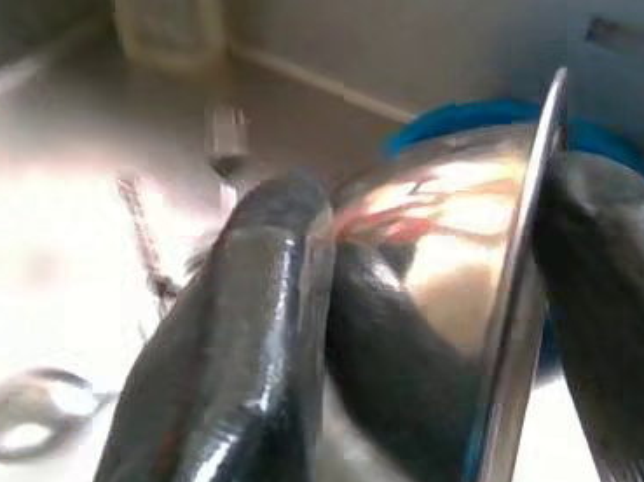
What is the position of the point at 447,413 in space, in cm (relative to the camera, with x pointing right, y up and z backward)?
(1.4, -2.0, -8.2)

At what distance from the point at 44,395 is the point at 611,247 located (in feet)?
1.09

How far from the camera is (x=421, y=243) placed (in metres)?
0.09

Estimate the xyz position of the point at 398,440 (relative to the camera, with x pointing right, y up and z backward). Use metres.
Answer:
(0.009, -0.024, -0.086)

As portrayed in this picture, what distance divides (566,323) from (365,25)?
16.55 inches

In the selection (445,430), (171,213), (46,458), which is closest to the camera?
(445,430)

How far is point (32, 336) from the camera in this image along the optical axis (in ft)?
1.22

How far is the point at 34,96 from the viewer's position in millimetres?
508

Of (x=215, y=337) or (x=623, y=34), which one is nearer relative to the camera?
(x=215, y=337)

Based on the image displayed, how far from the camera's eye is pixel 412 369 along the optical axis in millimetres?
85

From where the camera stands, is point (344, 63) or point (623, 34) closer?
point (623, 34)

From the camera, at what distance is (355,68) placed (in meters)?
0.50

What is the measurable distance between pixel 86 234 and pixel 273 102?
172mm

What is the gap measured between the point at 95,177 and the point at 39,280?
0.09m

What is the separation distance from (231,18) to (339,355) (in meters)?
0.46

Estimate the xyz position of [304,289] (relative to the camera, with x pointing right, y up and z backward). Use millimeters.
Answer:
(-2, -5, -71)

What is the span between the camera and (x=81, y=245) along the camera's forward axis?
41.7cm

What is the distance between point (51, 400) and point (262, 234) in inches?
12.20

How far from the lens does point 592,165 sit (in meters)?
0.08

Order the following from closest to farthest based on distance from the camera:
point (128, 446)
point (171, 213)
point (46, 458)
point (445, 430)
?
point (128, 446), point (445, 430), point (46, 458), point (171, 213)

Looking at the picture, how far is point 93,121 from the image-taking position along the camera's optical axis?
1.629ft

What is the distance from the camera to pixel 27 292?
15.35 inches

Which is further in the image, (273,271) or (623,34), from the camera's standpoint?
(623,34)
